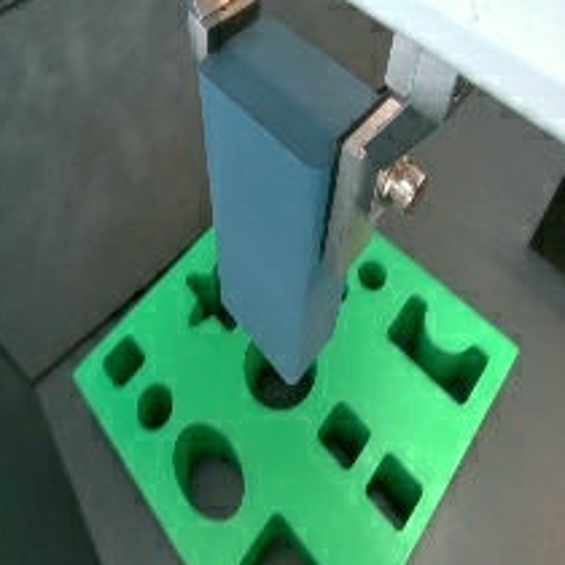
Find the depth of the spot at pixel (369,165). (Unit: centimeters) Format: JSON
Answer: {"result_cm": 10.9}
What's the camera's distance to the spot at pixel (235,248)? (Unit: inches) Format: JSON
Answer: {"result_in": 6.6}
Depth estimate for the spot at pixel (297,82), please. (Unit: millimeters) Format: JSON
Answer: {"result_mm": 125}
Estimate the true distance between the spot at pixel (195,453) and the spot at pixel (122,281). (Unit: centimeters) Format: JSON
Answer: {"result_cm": 14.5}
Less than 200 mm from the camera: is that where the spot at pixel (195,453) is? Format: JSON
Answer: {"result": false}
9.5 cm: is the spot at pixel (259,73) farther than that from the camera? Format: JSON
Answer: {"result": true}
